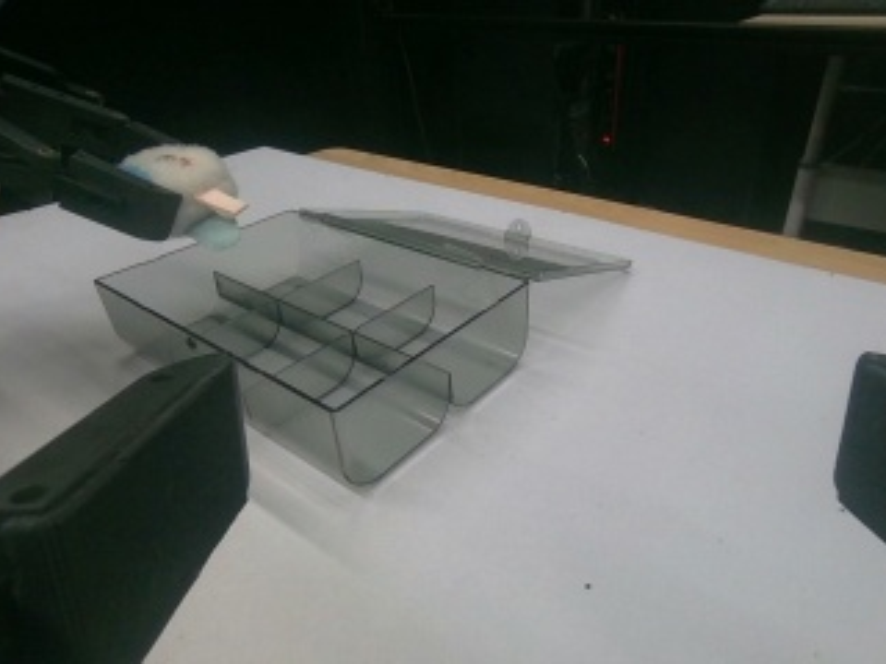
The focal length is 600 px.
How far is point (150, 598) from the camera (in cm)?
6.3
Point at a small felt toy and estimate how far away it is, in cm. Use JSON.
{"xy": [186, 170], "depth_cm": 25.4}
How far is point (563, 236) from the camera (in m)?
0.45
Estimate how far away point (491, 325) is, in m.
0.27
